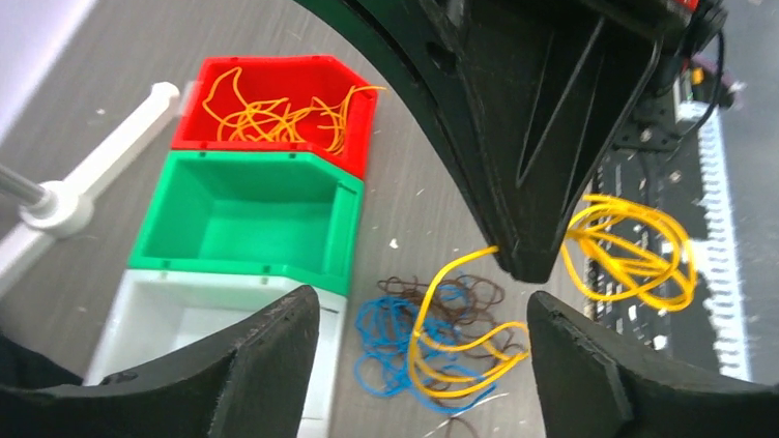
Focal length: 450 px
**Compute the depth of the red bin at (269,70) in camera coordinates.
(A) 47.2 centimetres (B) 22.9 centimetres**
(A) 47.2 centimetres

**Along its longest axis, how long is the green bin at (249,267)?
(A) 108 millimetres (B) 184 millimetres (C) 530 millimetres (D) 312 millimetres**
(B) 184 millimetres

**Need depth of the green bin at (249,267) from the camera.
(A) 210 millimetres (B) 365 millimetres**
(B) 365 millimetres

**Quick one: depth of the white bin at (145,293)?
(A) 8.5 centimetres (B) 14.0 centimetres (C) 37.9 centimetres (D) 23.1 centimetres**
(C) 37.9 centimetres

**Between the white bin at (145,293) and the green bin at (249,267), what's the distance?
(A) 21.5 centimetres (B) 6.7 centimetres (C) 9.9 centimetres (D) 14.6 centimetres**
(C) 9.9 centimetres

